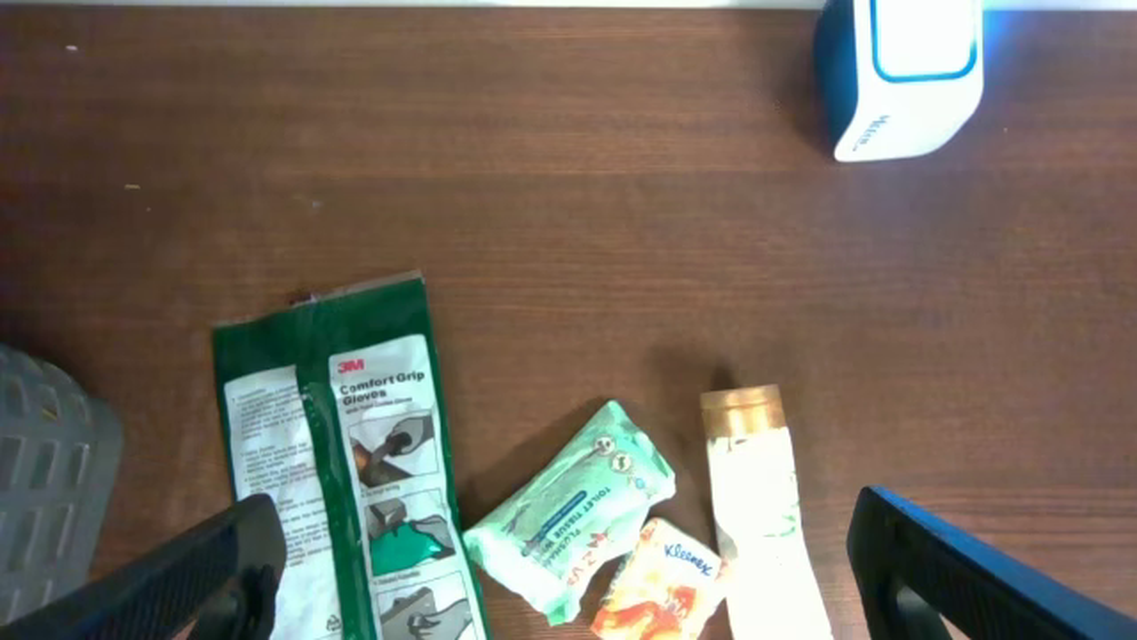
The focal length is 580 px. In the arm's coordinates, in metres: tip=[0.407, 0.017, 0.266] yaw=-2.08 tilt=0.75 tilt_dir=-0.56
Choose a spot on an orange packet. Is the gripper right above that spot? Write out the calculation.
Orange packet: at (661, 601)
Going straight down, the gripper lands at: (548, 502)
Error right in the image ≈ 0.064 m
Error up in the image ≈ -0.053 m
Image right, in the arm's axes = (cos(yaw), sin(yaw)) = (cos(-2.08), sin(-2.08)) = (-0.487, -0.873)
Image up, in the arm's axes = (-sin(yaw), cos(yaw)) = (0.873, -0.487)
Move = error right × image right + error up × image up = 0.064 × (-0.487, -0.873) + (-0.053) × (0.873, -0.487) = (-0.077, -0.030) m
Target = tip + move = (0.407, 0.017) + (-0.077, -0.030) = (0.330, -0.013) m
Length of the move = √((-0.077)² + (-0.030)²) = 0.083 m
Lined up (within 0.02 m)? 0.083 ≥ 0.02, so no
